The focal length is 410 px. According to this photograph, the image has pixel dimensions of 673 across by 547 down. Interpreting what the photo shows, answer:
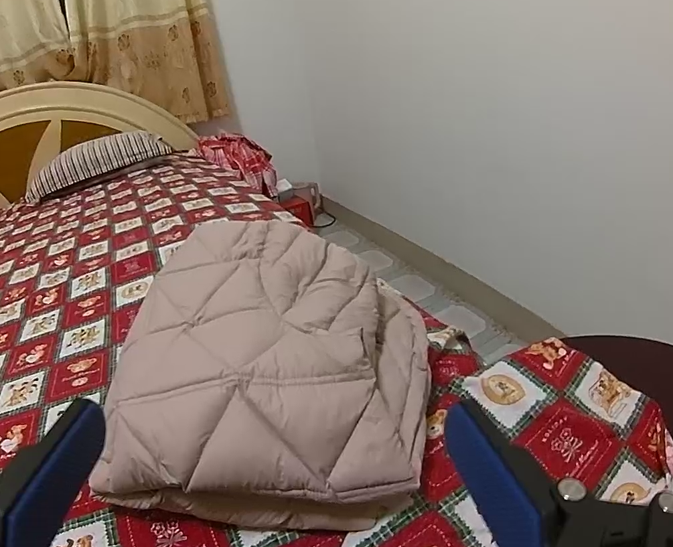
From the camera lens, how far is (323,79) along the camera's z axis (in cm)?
189.2

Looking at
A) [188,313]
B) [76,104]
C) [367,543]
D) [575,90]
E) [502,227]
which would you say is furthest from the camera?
[76,104]

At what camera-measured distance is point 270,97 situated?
80.01 inches

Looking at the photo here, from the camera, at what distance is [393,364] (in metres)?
0.337

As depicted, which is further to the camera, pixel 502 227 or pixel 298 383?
pixel 502 227

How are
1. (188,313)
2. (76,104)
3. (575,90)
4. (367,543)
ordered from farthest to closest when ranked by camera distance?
(76,104) > (575,90) > (188,313) > (367,543)

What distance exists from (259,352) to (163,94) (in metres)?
1.883

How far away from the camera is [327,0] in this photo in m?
1.551

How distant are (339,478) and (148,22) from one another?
2.069 metres

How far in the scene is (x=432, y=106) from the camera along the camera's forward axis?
133.7 cm

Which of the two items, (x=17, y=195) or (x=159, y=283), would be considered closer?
(x=159, y=283)

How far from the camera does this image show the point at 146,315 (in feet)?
1.205

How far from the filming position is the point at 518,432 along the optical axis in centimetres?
32.2

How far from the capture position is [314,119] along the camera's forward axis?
2126 millimetres

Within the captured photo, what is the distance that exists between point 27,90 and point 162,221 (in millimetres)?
1292

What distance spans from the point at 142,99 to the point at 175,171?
612mm

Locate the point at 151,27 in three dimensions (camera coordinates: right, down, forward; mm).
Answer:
(-839, -1208, 1562)

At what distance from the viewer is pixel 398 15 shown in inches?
49.17

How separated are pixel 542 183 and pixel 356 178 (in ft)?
3.499

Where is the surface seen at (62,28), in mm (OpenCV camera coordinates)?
(-1217, -1180, 1328)

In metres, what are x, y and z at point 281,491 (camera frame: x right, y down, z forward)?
(-0.032, 0.143, 0.240)

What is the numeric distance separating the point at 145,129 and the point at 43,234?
3.040 ft

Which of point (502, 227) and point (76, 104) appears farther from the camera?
point (76, 104)
